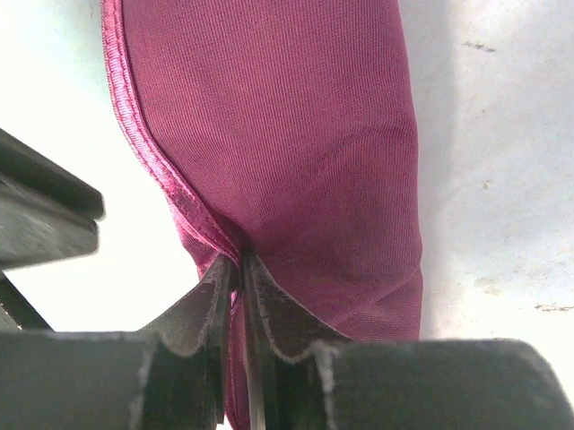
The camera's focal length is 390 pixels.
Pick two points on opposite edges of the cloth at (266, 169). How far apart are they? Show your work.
Real size ≈ 8.2 cm
Edge pixels: (151, 172), (416, 166)
Apparent size = sqrt((416 - 151)^2 + (172 - 166)^2) = 265 px
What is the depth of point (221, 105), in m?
0.109
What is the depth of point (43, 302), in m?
0.234
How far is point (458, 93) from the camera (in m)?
0.104
